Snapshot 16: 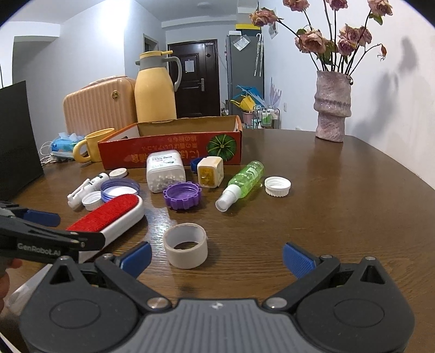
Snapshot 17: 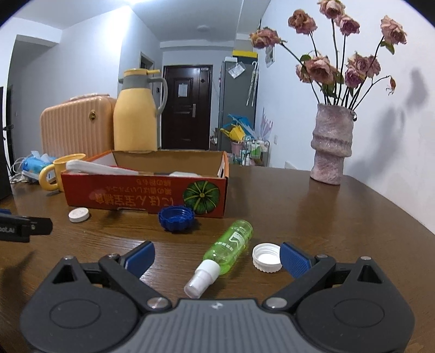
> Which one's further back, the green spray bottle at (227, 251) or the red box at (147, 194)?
the red box
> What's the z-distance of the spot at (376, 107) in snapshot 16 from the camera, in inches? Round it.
20 in
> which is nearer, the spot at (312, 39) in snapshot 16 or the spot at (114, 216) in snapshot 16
the spot at (114, 216) in snapshot 16
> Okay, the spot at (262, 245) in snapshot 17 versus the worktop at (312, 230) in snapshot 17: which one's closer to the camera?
the spot at (262, 245) in snapshot 17
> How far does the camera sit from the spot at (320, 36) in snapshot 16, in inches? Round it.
13 in
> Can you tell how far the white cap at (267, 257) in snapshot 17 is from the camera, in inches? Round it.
9 in
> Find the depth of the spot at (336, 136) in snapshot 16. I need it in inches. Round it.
22 in
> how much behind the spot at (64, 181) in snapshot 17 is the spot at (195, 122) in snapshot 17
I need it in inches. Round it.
160 in
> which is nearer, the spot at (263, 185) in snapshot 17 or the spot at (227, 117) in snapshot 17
the spot at (263, 185) in snapshot 17
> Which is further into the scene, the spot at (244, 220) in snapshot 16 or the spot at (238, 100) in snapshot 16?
the spot at (238, 100) in snapshot 16
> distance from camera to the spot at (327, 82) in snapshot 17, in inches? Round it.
14 in
